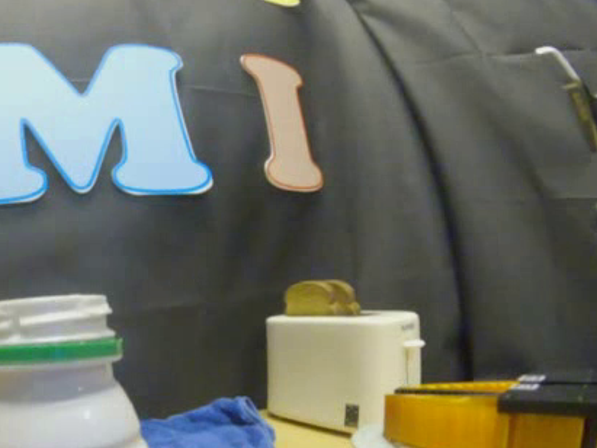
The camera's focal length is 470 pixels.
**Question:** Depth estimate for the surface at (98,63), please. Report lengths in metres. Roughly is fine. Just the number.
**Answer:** 0.68

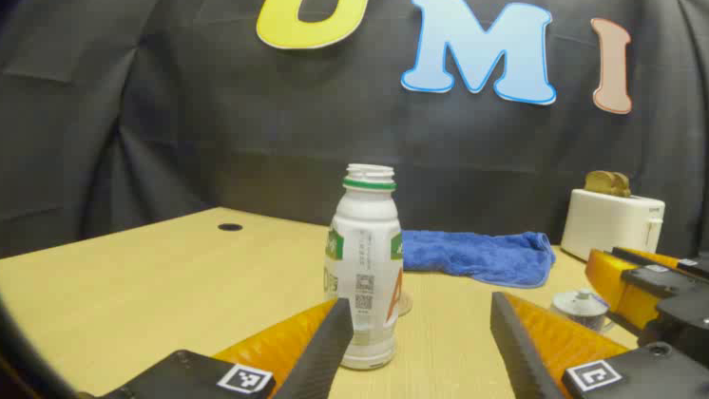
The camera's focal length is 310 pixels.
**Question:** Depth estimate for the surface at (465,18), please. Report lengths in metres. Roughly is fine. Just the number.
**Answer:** 0.58

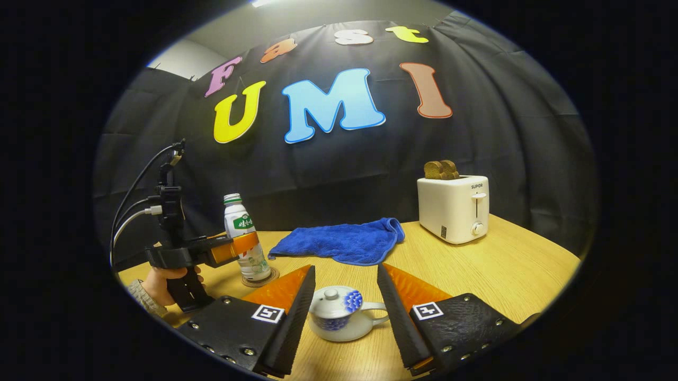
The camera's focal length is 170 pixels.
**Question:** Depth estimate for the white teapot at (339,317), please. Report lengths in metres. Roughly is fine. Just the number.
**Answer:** 0.10

